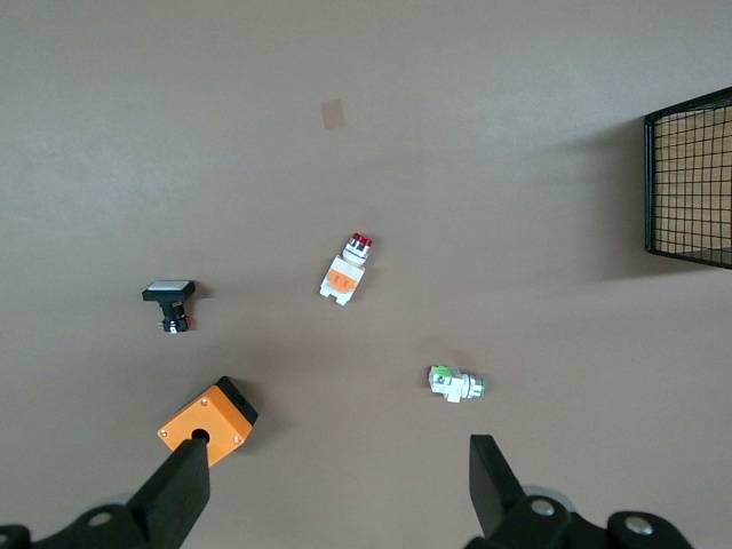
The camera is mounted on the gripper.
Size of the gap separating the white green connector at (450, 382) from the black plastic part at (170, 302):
30 cm
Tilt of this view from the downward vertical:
10°
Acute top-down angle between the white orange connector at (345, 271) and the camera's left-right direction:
63°
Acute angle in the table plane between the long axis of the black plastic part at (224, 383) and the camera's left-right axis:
50°
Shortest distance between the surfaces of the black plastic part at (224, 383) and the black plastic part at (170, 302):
7 cm
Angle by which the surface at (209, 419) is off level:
4°
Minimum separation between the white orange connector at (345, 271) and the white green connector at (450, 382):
13 cm
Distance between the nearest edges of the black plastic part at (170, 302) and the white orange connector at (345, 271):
15 cm
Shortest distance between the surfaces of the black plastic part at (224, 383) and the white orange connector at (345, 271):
17 cm
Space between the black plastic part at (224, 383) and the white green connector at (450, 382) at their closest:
22 cm
